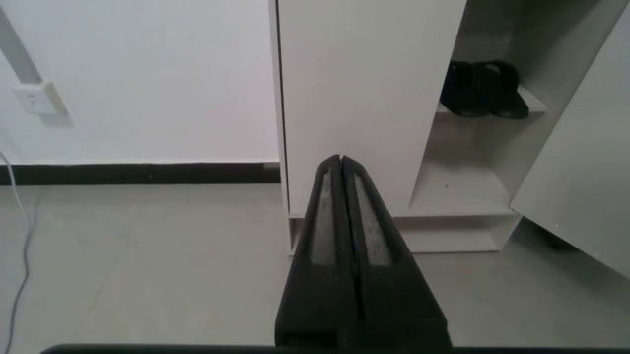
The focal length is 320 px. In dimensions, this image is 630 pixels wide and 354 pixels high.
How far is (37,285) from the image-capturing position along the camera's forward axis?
2.562 ft

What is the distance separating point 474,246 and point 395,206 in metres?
0.31

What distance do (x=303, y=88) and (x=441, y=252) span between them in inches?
23.80

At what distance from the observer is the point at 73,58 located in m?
0.78

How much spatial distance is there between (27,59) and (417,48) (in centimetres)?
90.0

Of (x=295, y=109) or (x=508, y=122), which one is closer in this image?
(x=295, y=109)

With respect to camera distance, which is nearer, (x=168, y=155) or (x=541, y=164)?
(x=541, y=164)

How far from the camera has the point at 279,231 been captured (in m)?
0.90

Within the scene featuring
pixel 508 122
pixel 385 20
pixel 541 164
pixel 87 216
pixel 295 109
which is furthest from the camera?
pixel 87 216

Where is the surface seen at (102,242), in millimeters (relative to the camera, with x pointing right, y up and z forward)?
(-583, -178, 873)

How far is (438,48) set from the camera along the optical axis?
0.51m

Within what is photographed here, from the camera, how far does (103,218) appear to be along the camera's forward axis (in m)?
0.93

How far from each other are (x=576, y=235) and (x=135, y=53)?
1082 millimetres

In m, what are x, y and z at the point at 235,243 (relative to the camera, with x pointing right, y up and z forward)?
(-0.217, -0.180, 0.873)

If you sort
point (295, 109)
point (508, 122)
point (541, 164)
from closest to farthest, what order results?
point (295, 109), point (541, 164), point (508, 122)

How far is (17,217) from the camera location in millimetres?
931

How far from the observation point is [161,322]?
72.0cm

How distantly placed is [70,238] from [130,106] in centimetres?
40.0

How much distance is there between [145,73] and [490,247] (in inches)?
39.76

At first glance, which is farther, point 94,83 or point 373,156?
point 94,83

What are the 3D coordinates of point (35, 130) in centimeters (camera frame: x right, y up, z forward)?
(-78.7, 13.0, 90.0)

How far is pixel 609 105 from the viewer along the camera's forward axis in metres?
0.56

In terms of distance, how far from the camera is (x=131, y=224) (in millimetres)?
913
